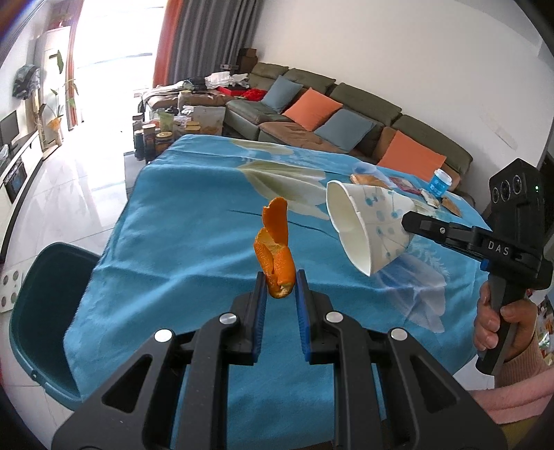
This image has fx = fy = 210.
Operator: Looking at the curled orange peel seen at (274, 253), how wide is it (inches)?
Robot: 0.9in.
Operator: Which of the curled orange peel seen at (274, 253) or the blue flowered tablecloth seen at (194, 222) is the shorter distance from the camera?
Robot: The curled orange peel.
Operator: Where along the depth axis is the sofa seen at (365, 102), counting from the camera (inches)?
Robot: 60.9in.
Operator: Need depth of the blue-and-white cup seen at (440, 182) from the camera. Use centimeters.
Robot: 44.2cm.
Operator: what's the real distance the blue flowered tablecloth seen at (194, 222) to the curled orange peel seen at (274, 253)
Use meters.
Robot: 0.114m.
